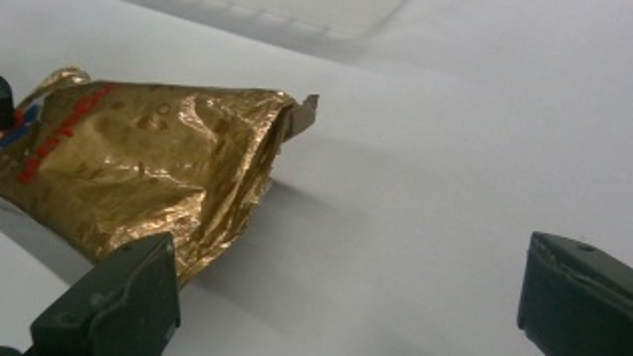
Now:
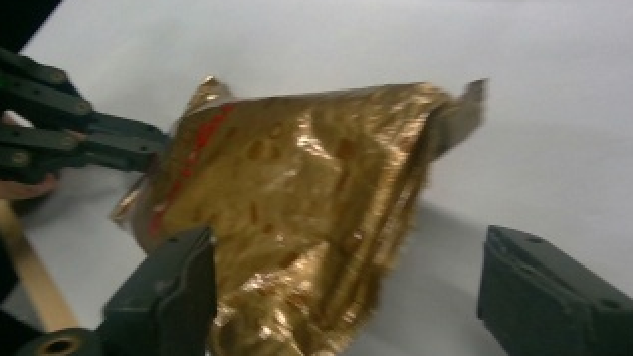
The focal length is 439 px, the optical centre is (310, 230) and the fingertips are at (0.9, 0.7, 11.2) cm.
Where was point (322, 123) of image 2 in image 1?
[203, 107]
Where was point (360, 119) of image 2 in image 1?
[234, 107]
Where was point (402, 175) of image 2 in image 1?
[263, 147]
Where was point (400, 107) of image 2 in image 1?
[263, 103]
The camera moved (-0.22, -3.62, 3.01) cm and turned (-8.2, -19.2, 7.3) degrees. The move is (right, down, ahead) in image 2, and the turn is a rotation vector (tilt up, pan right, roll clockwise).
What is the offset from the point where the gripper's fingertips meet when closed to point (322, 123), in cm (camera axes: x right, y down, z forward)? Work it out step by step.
Match in image 1: (203, 107)
Lens distortion: small
Without the rotation = (203, 107) rotated by (8.2, 19.2, -7.3) degrees = (331, 46)
Disparity in y = 46 - 123 = -77 px
Pixels from centre = 46 - 230 = -184 px
Depth = (focal length · move down - pixels from centre · move ahead) / disparity = (439 · (-3.62) - (-184) · 3.01) / (-77) = (-1589.18 - (-553.84)) / (-77) = -1035.34 / (-77) = 13.4 cm
Right of the camera = (x - centre x) · depth / focal length = (322 - 310) · 13.4 / 439 = 0.4 cm
Down from the camera = (y - centre y) · depth / focal length = (123 - 230) · 13.4 / 439 = -3.3 cm
Offset = (right, down, depth) - fingertips = (0.4, -3.3, 13.4) - (0.9, 0.7, 11.2) = (-0.5, -4.0, 2.2) cm
If I closed now, would that point be between the fingertips? no
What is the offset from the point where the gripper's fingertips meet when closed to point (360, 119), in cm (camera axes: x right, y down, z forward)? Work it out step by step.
Match in image 1: (234, 107)
Lens distortion: small
Without the rotation = (234, 107) rotated by (8.2, 19.2, -7.3) degrees = (362, 39)
Disparity in y = 39 - 119 = -80 px
Pixels from centre = 39 - 230 = -191 px
Depth = (focal length · move down - pixels from centre · move ahead) / disparity = (439 · (-3.62) - (-191) · 3.01) / (-80) = (-1589.18 - (-574.91)) / (-80) = -1014.27 / (-80) = 12.7 cm
Right of the camera = (x - centre x) · depth / focal length = (360 - 310) · 12.7 / 439 = 1.4 cm
Down from the camera = (y - centre y) · depth / focal length = (119 - 230) · 12.7 / 439 = -3.2 cm
Offset = (right, down, depth) - fingertips = (1.4, -3.2, 12.7) - (0.9, 0.7, 11.2) = (0.5, -3.9, 1.5) cm
If I closed now, would that point be between the fingertips? no
